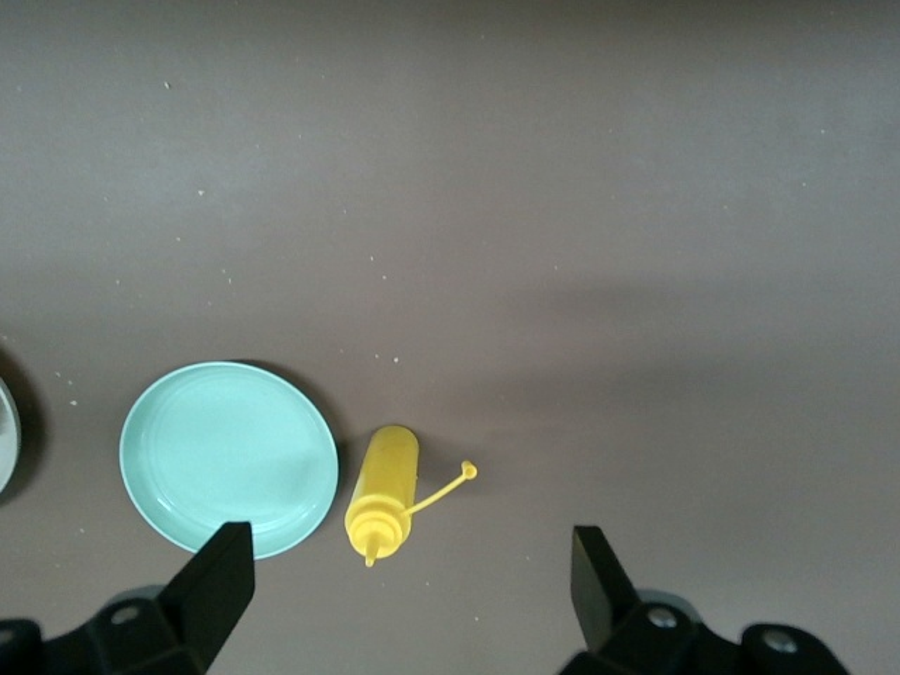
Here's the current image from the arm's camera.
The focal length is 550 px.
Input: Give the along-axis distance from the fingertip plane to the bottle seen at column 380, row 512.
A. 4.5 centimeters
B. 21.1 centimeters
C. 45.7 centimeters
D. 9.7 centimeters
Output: B.
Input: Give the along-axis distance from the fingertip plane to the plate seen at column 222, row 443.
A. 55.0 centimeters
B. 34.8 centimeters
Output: B.
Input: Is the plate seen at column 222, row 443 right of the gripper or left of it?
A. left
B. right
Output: A.
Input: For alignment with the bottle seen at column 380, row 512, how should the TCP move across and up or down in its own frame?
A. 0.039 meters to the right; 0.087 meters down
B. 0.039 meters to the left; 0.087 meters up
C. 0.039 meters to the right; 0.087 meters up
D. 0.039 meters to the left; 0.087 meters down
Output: D.
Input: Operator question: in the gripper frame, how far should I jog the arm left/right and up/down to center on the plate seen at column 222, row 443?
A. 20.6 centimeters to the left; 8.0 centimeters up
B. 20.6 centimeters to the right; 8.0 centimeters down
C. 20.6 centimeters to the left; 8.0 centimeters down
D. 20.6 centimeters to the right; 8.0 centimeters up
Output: C.
